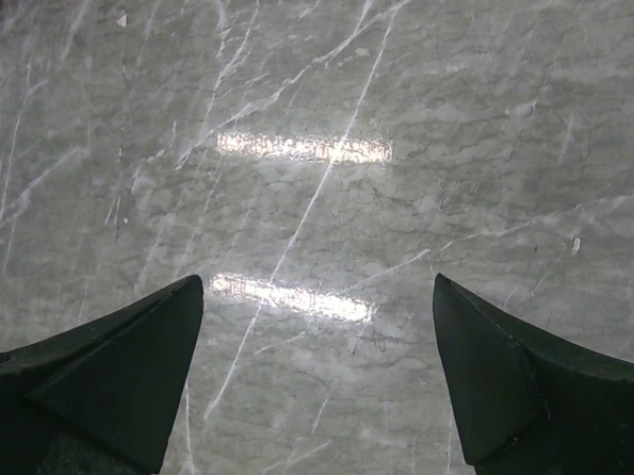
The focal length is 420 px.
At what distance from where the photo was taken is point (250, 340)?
1.037ft

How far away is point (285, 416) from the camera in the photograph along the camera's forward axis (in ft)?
1.021

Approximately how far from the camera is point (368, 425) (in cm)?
28.8

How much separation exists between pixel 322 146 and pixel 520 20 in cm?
13.8

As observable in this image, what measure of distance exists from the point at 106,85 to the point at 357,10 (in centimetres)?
21.5

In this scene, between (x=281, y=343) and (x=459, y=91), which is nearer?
(x=459, y=91)

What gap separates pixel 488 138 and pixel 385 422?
196 millimetres

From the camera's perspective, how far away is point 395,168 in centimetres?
26.6

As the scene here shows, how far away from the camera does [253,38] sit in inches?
11.58

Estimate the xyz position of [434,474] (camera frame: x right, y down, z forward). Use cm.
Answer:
(7.8, 15.7, 27.4)

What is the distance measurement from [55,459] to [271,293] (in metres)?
0.233

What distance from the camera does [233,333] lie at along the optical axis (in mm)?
321

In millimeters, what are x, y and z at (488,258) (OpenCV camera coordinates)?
(104, 13, 250)

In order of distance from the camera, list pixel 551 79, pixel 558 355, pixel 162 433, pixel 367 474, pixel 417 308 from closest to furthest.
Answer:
pixel 558 355, pixel 162 433, pixel 551 79, pixel 417 308, pixel 367 474

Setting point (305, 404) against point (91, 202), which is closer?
point (305, 404)

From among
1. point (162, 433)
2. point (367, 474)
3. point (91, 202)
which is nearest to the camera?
point (162, 433)

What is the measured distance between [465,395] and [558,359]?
0.042 metres

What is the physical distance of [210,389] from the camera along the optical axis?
33.4 cm

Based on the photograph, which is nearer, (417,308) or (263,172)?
(417,308)

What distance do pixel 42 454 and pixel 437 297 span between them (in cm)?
11.2

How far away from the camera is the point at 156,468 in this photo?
4.44 inches

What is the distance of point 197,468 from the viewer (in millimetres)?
346

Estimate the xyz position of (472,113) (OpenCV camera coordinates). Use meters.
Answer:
(0.093, -0.074, 0.246)
